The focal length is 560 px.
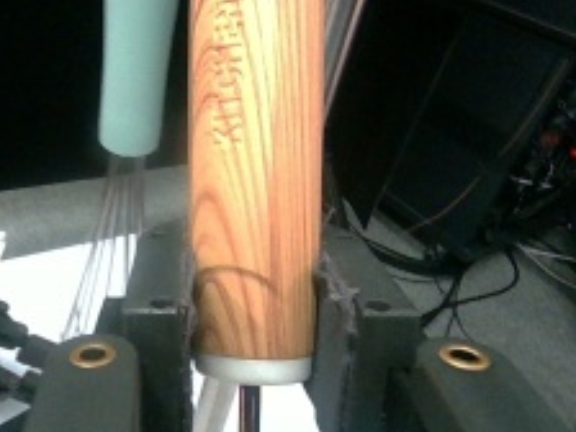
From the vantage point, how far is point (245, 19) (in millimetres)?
88

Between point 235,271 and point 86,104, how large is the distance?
1.453 m

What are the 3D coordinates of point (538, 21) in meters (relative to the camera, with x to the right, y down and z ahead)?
(0.443, -0.349, 1.119)

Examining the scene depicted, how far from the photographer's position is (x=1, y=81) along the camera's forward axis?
1.236m

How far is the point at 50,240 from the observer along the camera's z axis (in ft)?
4.320

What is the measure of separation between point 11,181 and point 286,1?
1.512 meters

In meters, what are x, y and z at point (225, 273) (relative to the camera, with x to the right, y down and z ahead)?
(-0.010, 0.009, 0.091)

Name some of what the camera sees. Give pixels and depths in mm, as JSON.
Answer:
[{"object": "wooden handle", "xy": [258, 140], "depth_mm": 89}]

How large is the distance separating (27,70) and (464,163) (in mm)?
1144

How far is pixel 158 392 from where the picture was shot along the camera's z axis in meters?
0.074

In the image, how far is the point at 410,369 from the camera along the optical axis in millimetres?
77

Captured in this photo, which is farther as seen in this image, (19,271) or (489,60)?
(489,60)

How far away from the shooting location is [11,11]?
3.825 feet

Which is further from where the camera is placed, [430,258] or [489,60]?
[430,258]

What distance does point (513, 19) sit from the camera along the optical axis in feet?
3.767

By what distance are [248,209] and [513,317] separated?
1747 millimetres

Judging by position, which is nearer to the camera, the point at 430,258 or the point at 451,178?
the point at 451,178

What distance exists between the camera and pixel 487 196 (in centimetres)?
158.1
